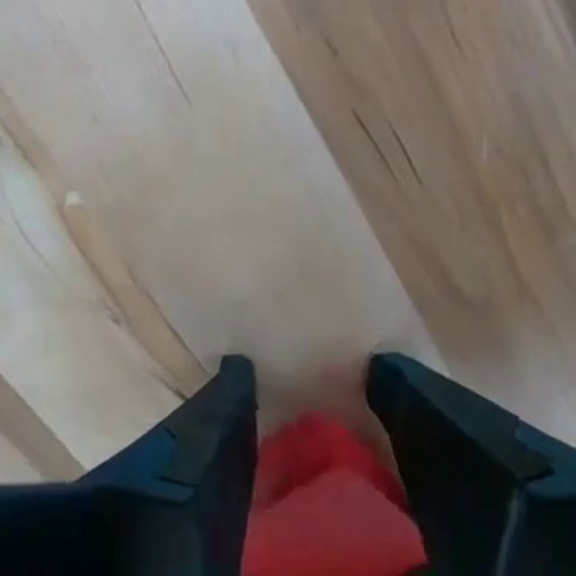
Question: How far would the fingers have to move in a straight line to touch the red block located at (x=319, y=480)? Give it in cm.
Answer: That's about 2.4 centimeters.

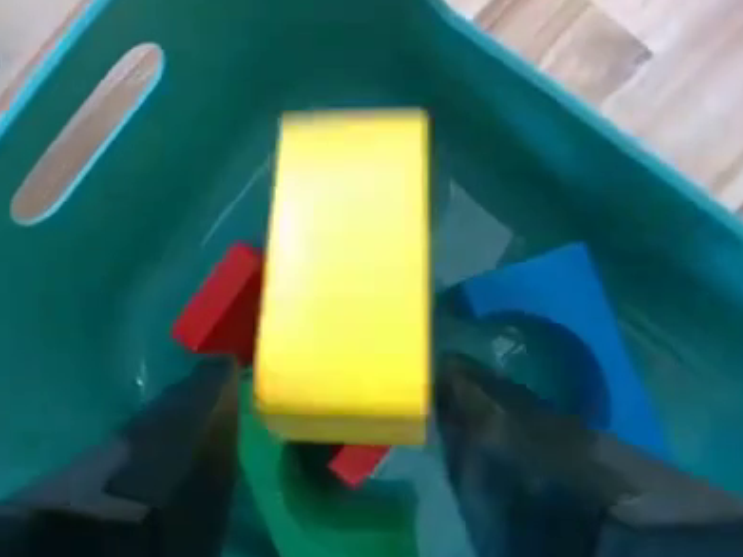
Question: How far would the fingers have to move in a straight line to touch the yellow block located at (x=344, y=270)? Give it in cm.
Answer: That's about 2.0 centimeters.

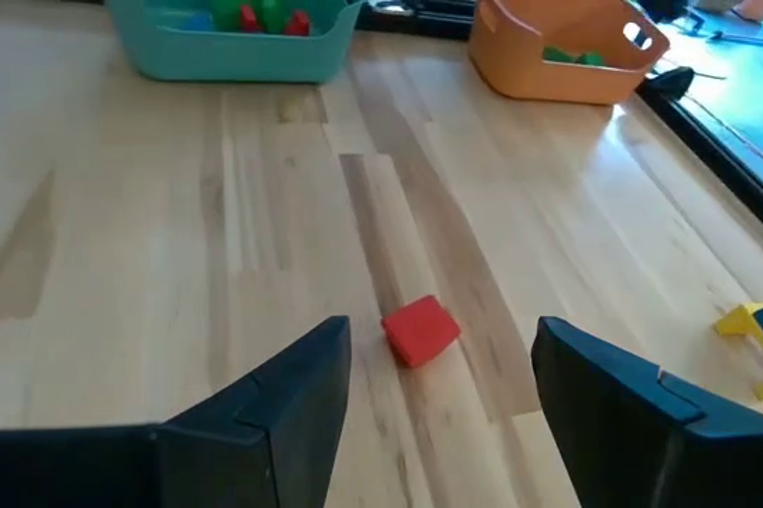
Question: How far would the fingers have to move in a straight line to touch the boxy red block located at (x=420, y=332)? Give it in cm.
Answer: That's about 15.0 centimeters.

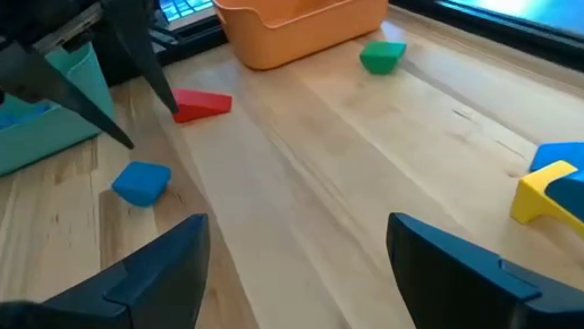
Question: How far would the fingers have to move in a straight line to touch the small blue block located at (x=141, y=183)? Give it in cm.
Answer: That's about 20.8 centimeters.

